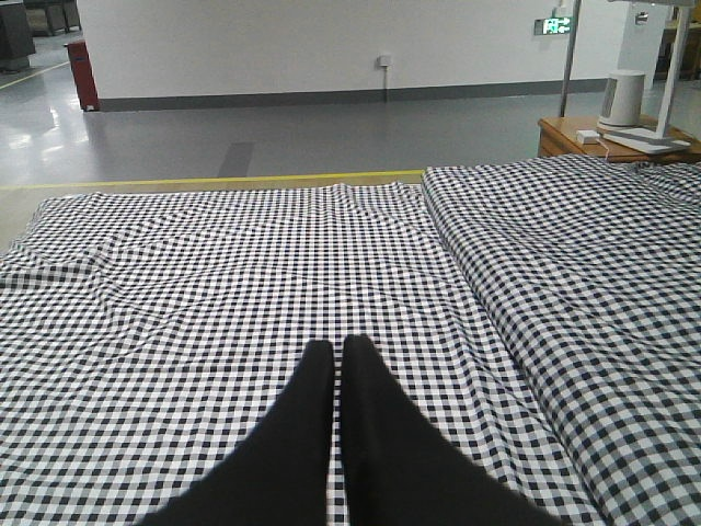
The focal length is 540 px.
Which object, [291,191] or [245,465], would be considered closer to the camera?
[245,465]

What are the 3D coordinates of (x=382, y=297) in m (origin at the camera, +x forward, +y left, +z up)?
(0.975, -0.080, -0.102)

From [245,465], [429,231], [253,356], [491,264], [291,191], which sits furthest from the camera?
[291,191]

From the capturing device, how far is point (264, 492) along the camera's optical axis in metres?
0.065

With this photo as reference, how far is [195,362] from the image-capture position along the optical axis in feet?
2.710

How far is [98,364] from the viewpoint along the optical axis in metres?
0.827

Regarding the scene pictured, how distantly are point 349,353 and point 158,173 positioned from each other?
3.236m

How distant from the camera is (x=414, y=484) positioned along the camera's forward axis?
66 mm

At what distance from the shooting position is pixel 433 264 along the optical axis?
1.077 m

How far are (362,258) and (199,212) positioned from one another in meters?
0.482

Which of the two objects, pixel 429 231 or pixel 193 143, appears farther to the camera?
pixel 193 143

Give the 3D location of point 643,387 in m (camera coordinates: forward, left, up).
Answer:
(0.633, -0.352, -0.169)

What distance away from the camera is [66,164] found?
3.314 meters

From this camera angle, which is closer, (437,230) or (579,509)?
(579,509)

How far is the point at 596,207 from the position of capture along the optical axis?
110.0 cm

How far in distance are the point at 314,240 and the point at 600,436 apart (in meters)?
0.719

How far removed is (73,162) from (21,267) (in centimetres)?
252.1

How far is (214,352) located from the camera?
33.30 inches

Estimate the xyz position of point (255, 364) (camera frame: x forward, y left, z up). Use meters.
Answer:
(0.819, 0.125, -0.186)

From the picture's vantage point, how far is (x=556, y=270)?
0.900 metres

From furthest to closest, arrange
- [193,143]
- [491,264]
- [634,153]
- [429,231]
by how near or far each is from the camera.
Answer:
[193,143], [634,153], [429,231], [491,264]

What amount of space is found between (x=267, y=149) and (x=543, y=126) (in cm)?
191.2

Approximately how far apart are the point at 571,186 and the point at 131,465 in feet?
3.301
